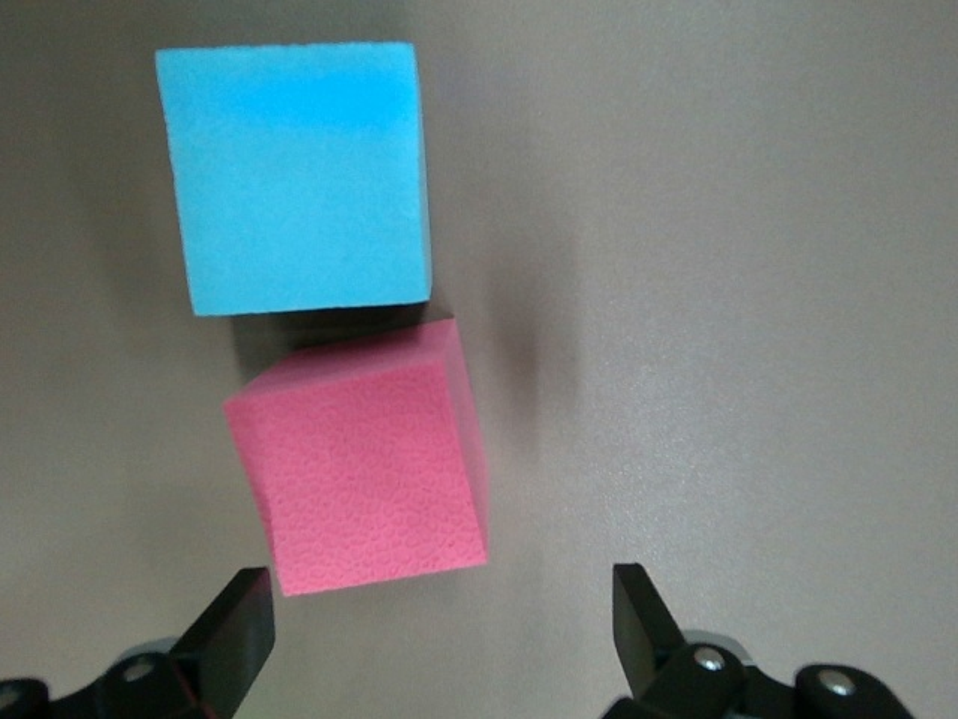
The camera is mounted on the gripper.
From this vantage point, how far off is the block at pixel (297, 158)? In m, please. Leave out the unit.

0.135

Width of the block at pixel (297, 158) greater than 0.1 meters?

No.

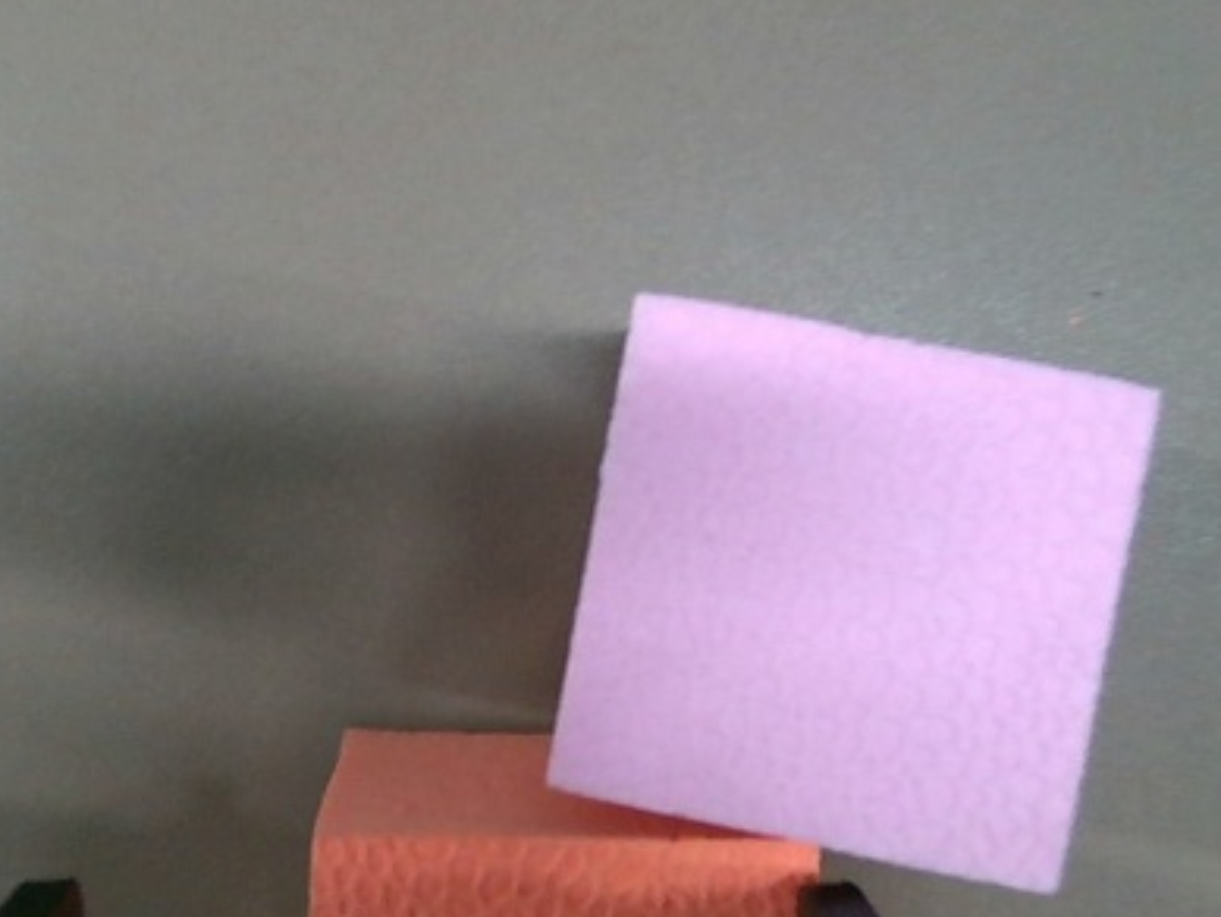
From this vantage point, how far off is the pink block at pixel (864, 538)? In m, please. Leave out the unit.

0.138

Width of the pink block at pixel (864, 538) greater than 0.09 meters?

No.

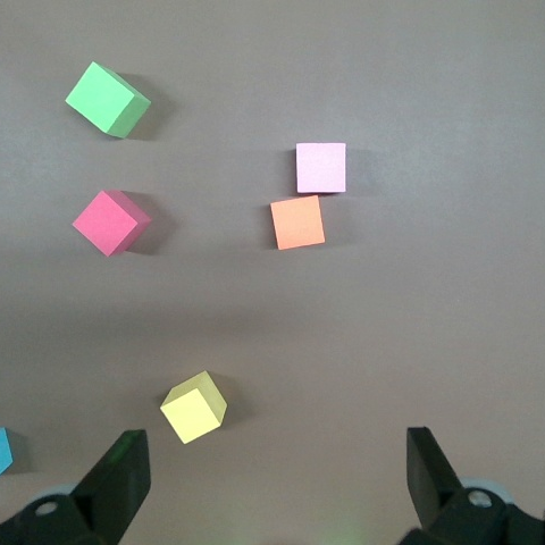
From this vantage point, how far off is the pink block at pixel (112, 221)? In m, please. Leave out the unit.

0.550

